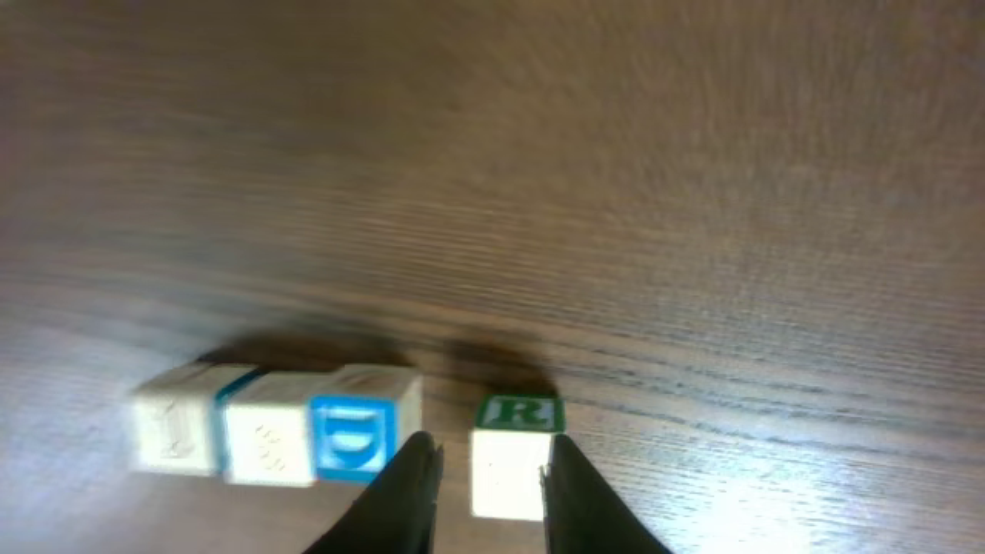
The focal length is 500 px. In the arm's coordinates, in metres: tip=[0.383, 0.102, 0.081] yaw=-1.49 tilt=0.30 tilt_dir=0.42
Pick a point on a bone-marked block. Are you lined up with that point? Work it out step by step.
Bone-marked block: pixel (520, 420)
Spot straight below the gripper: (514, 337)
Gap right in the image ≈ 0.003 m
Gap up in the image ≈ -0.021 m
Image right, in the arm's axes = (cos(yaw), sin(yaw)) = (cos(-1.49), sin(-1.49)) = (0.081, -0.997)
Image up, in the arm's axes = (-sin(yaw), cos(yaw)) = (0.997, 0.081)
Move = gap right × image right + gap up × image up = 0.003 × (0.081, -0.997) + (-0.021) × (0.997, 0.081) = (-0.021, -0.005) m
Goal = tip + move = (0.383, 0.102) + (-0.021, -0.005) = (0.362, 0.097) m
Distance to move = √((-0.021)² + (-0.005)²) = 0.022 m
Lined up (within 0.02 m)? 0.022 ≥ 0.02, so no
